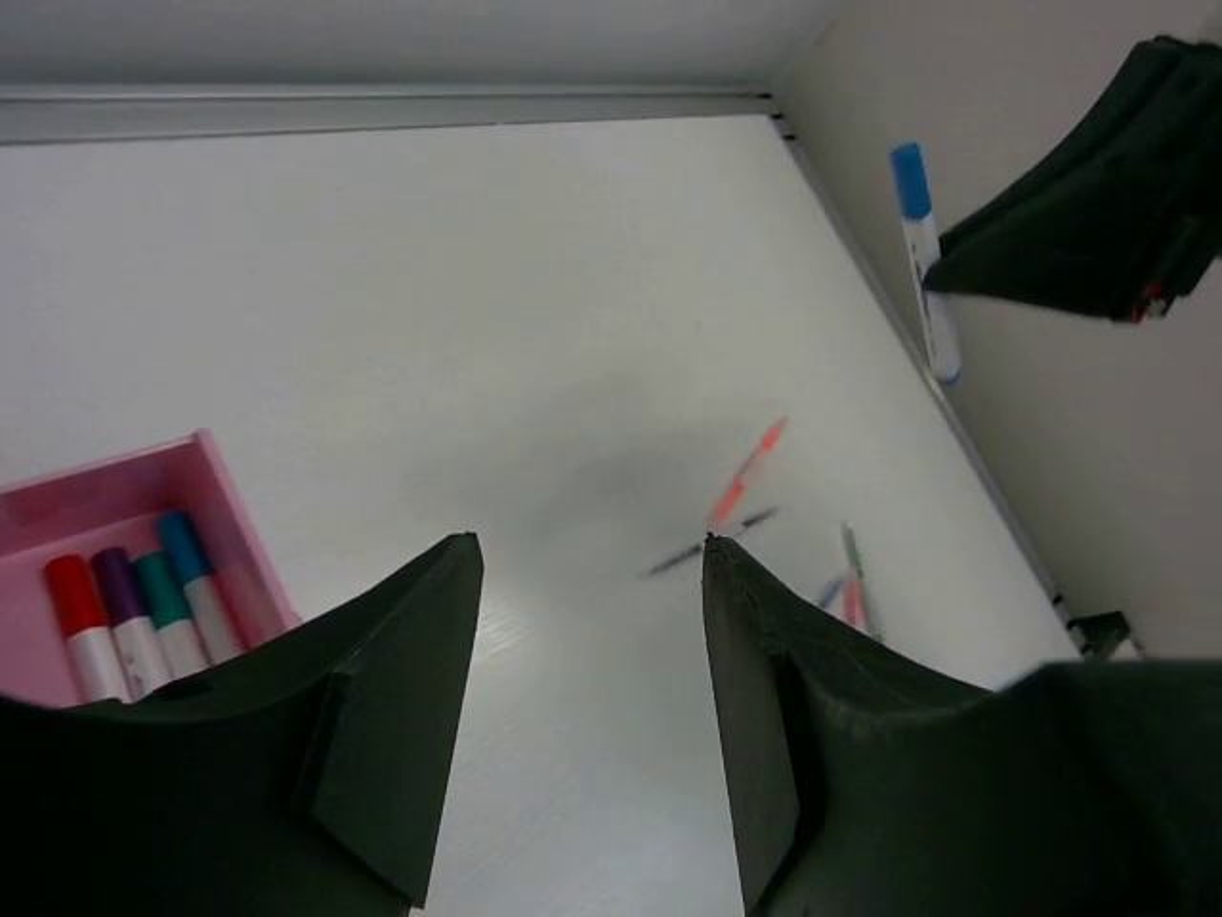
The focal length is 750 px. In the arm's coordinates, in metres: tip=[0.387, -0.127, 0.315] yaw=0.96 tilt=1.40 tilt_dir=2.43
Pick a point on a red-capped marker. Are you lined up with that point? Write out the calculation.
Red-capped marker: at (79, 606)
Where the gripper would land, going straight down: (327, 746)
Error right in the picture ~ -0.111 m
Error up in the picture ~ 0.032 m
Picture right, in the arm's axes = (cos(yaw), sin(yaw)) = (cos(0.96), sin(0.96)) = (0.574, 0.819)
Picture up, in the arm's axes = (-sin(yaw), cos(yaw)) = (-0.819, 0.574)
Move = error right * picture right + error up * picture up = -0.111 * (0.574, 0.819) + 0.032 * (-0.819, 0.574) = (-0.090, -0.073) m
New position = tip + move = (0.387, -0.127) + (-0.090, -0.073) = (0.297, -0.200) m
Length of the move = sqrt((-0.090)**2 + (-0.073)**2) = 0.116 m
Lined up (within 0.02 m)? 0.116 >= 0.02, so no
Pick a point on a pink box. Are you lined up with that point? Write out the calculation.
Pink box: at (83, 511)
Where the gripper would land, going straight down: (327, 746)
Error right in the picture ~ -0.117 m
Error up in the picture ~ 0.063 m
Picture right, in the arm's axes = (cos(yaw), sin(yaw)) = (cos(0.96), sin(0.96)) = (0.574, 0.819)
Picture up, in the arm's axes = (-sin(yaw), cos(yaw)) = (-0.819, 0.574)
Move = error right * picture right + error up * picture up = -0.117 * (0.574, 0.819) + 0.063 * (-0.819, 0.574) = (-0.119, -0.060) m
New position = tip + move = (0.387, -0.127) + (-0.119, -0.060) = (0.268, -0.187) m
Length of the move = sqrt((-0.119)**2 + (-0.060)**2) = 0.133 m
Lined up (within 0.02 m)? 0.133 >= 0.02, so no
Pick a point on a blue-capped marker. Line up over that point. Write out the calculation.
Blue-capped marker: at (919, 224)
Where the gripper would land, going straight down: (327, 746)
Error right in the picture ~ 0.174 m
Error up in the picture ~ 0.194 m
Picture right, in the arm's axes = (cos(yaw), sin(yaw)) = (cos(0.96), sin(0.96)) = (0.574, 0.819)
Picture up, in the arm's axes = (-sin(yaw), cos(yaw)) = (-0.819, 0.574)
Move = error right * picture right + error up * picture up = 0.174 * (0.574, 0.819) + 0.194 * (-0.819, 0.574) = (-0.059, 0.254) m
New position = tip + move = (0.387, -0.127) + (-0.059, 0.254) = (0.328, 0.127) m
Length of the move = sqrt((-0.059)**2 + 0.254**2) = 0.261 m
Already lined up (within 0.02 m)? 0.261 >= 0.02, so no
